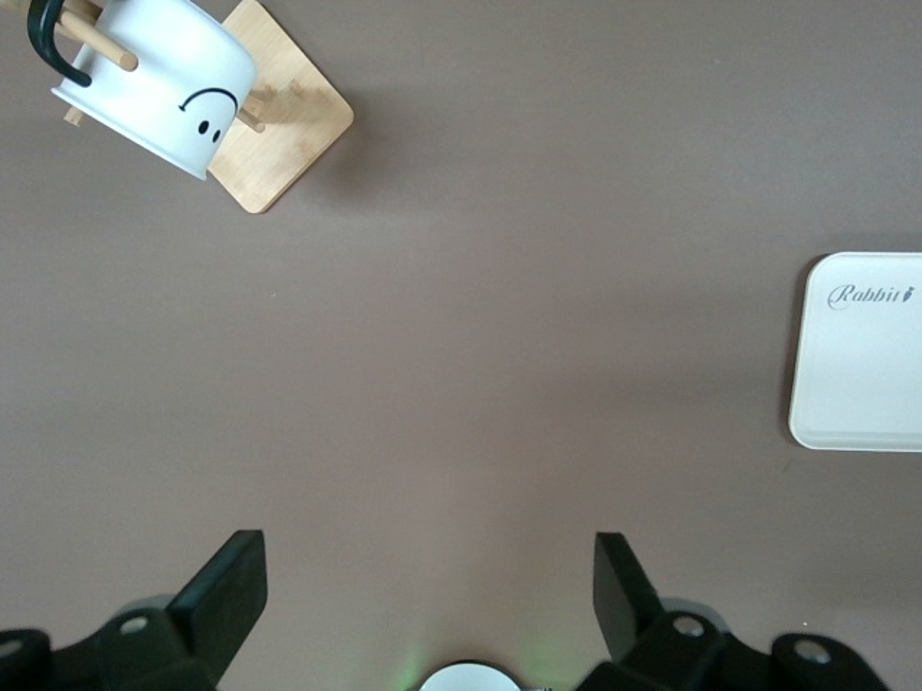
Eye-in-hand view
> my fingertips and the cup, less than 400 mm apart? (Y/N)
Y.
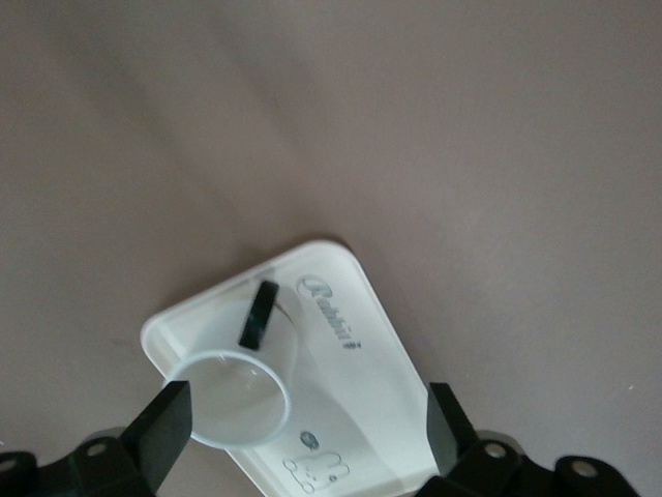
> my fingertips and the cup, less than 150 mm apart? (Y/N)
N.
